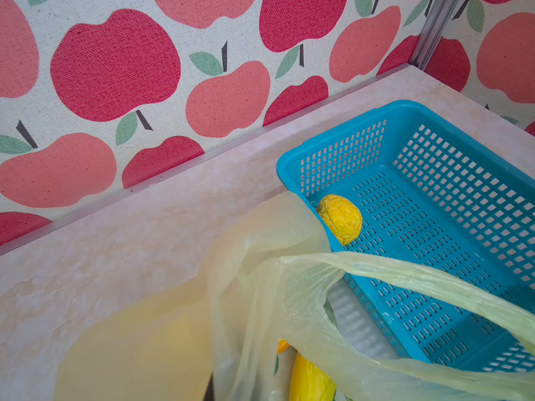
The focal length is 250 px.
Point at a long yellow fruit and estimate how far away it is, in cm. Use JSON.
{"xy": [311, 393], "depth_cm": 26.8}
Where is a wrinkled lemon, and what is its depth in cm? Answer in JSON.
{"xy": [338, 212], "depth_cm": 34.6}
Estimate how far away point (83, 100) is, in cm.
37.9
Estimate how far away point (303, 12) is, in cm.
44.2
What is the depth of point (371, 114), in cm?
38.7
